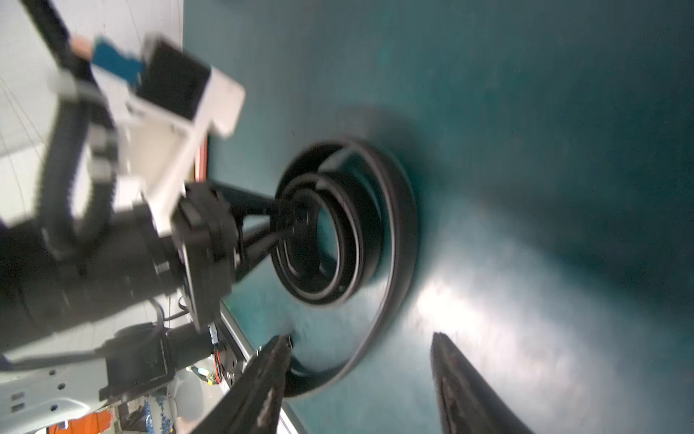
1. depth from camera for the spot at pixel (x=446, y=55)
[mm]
156 mm.
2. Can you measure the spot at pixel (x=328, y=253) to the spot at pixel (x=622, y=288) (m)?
0.189 m.
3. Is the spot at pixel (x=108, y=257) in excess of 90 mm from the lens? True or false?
True.
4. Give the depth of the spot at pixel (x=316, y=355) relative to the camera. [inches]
10.0 in.
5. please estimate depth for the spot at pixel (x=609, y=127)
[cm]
11.0 cm.
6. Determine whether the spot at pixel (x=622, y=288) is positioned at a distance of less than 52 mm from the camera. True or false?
False.
